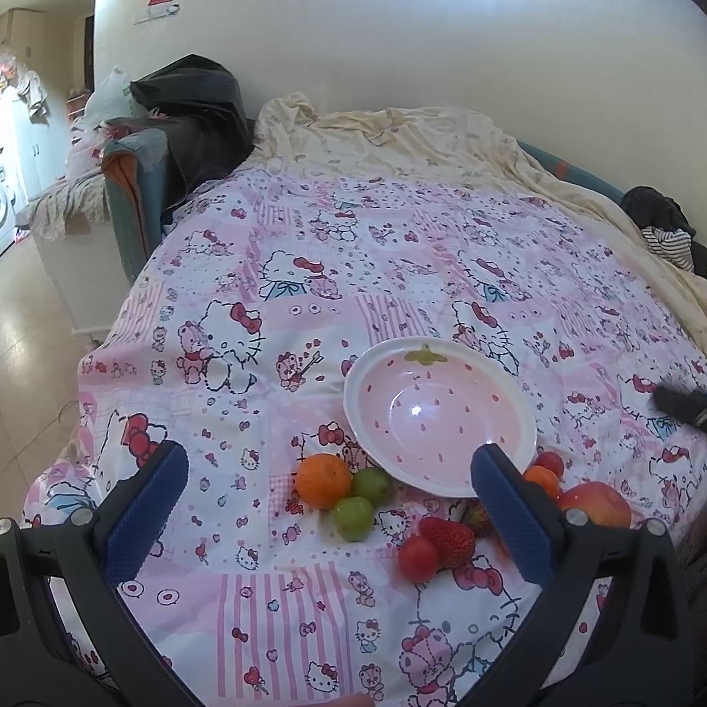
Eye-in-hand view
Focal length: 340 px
[request] Range to the orange at pixel (324,477)?
[reply] Maybe 23.5 cm.
[request] How much is the width of the orange at pixel (324,477)?
[reply] It's about 4.2 cm across.
